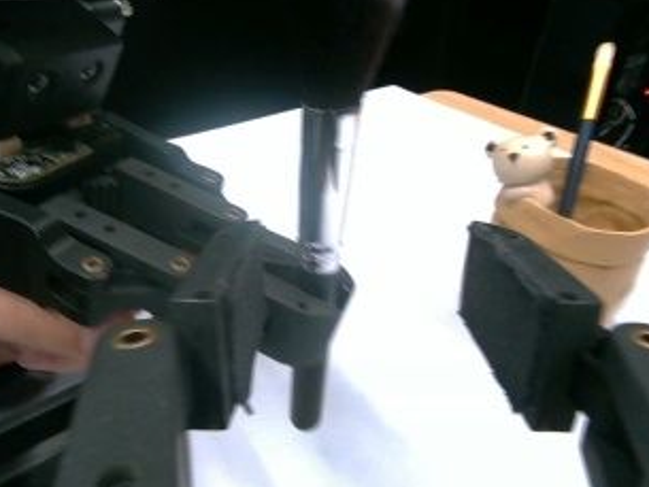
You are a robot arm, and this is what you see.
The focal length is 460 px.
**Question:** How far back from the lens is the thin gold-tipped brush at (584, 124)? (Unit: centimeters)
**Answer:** 24.9 centimeters

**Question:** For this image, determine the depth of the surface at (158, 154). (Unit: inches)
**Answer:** 6.9 inches

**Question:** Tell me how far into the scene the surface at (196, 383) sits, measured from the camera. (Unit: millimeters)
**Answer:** 73 millimeters

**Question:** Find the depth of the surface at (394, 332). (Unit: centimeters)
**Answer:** 25.8 centimeters

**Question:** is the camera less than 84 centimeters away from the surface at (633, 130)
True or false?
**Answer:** false

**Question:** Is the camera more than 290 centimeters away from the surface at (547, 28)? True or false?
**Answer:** false

